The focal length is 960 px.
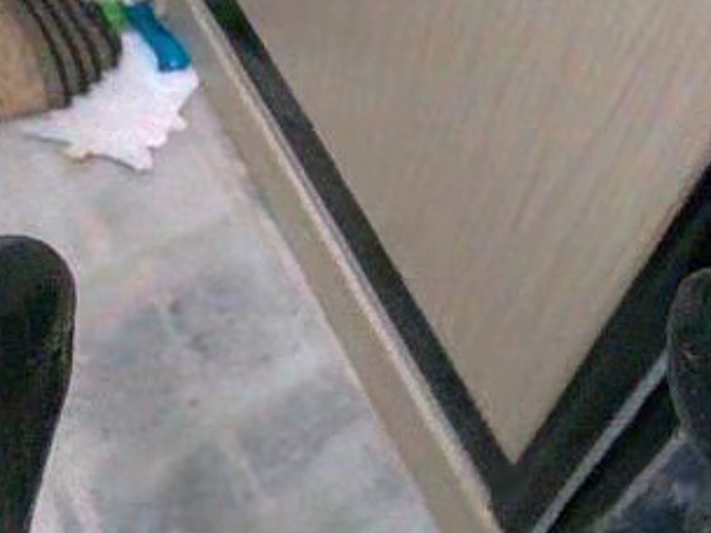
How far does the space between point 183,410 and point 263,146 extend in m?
0.321

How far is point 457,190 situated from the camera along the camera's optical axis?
29.52 inches

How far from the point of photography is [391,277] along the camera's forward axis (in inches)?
34.62

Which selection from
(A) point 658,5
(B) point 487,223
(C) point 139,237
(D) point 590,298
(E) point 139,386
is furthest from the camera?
(C) point 139,237

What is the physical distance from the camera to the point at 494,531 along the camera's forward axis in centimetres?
78.2

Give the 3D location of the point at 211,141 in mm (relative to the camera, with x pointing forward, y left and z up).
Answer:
(1124, 171, 148)

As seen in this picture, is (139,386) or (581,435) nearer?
(581,435)

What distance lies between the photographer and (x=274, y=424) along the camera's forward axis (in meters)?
0.890

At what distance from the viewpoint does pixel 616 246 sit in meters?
0.597

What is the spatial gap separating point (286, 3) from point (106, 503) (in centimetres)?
51.5

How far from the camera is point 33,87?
41.55 inches

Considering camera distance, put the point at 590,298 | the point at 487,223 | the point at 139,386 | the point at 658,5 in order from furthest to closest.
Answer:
1. the point at 139,386
2. the point at 487,223
3. the point at 590,298
4. the point at 658,5

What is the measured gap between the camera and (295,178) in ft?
3.247

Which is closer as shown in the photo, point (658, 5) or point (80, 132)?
point (658, 5)

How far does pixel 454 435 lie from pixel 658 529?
0.579 ft

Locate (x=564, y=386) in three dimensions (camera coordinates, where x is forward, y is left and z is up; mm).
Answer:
(670, -145, -84)

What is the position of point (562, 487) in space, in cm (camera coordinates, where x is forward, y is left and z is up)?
(70.5, -15.1, -16.2)

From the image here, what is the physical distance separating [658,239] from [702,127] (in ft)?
0.244

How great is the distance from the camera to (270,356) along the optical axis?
3.077ft

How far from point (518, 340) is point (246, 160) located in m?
0.486

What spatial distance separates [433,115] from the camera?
0.758 metres

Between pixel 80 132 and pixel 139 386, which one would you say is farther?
pixel 80 132

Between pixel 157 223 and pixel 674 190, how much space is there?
618mm
